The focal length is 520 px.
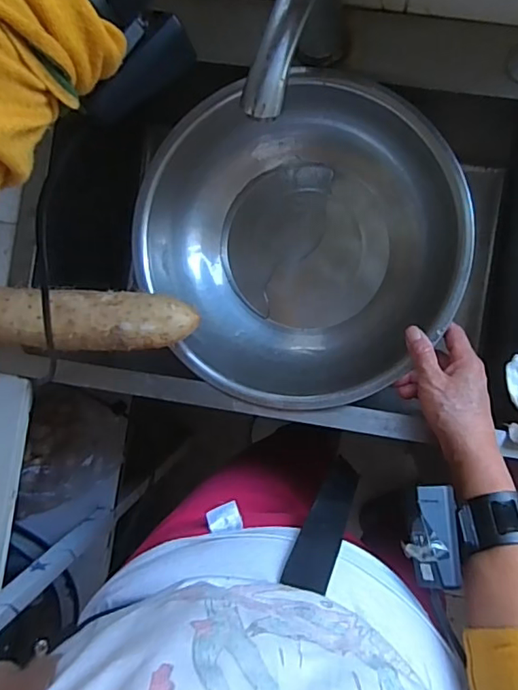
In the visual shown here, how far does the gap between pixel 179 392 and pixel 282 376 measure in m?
0.100

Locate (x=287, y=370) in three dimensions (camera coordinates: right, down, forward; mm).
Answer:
(32, 24, 534)

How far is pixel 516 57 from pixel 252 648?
50.7 centimetres

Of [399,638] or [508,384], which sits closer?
[399,638]

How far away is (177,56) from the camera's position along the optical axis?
0.283m

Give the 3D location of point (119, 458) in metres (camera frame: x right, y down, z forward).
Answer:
(-0.204, 0.166, 0.833)

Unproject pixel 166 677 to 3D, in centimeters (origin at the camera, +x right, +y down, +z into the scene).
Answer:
(-3.1, 11.7, 20.3)

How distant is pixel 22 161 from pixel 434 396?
340mm

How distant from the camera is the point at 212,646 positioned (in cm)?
22.3

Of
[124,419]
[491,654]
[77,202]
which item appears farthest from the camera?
[124,419]

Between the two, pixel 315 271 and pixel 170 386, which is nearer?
pixel 170 386

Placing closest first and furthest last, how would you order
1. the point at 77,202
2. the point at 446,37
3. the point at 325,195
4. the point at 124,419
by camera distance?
the point at 446,37 → the point at 325,195 → the point at 77,202 → the point at 124,419

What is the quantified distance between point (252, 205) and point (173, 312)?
0.552ft

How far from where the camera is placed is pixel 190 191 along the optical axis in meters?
0.537

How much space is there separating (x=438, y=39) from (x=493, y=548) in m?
0.442

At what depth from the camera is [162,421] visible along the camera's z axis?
1.292 meters

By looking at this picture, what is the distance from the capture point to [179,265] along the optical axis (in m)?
0.546

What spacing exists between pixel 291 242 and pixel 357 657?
410mm

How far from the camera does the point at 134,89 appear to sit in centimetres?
28.0

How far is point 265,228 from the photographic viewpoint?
574mm

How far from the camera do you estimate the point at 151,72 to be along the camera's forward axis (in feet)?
0.920

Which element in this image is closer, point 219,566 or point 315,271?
point 219,566

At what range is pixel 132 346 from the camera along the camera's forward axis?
0.480m
